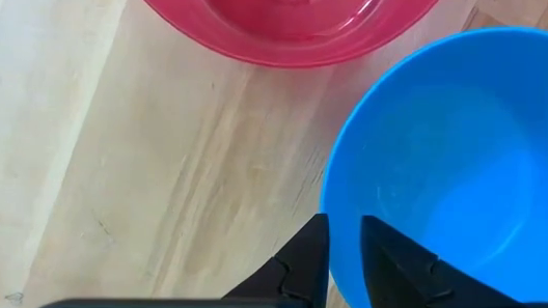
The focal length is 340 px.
the blue bowl at (x=479, y=184) observed depth	15.9 centimeters
the blue bowl at (x=479, y=184) horizontal side vs hand	Right
sideways offset of the pink-red bowl at (x=291, y=17) from fingertips	2.1 centimeters left
gripper advance to level with the pink-red bowl at (x=291, y=17)	6.8 centimeters
Up/down (gripper camera) from the tool axis to the pink-red bowl at (x=291, y=17)	Up
